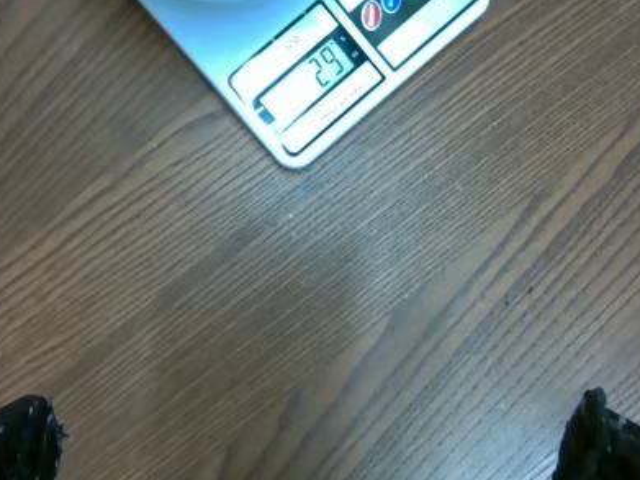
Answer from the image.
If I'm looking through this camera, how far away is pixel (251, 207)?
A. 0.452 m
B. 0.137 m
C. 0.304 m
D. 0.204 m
C
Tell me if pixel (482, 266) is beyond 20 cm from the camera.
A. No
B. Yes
B
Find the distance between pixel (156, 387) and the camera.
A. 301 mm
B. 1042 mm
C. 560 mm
A
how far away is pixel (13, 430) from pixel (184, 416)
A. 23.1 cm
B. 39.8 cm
A
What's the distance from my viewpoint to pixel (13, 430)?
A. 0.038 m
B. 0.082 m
B
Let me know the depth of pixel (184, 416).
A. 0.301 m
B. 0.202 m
A
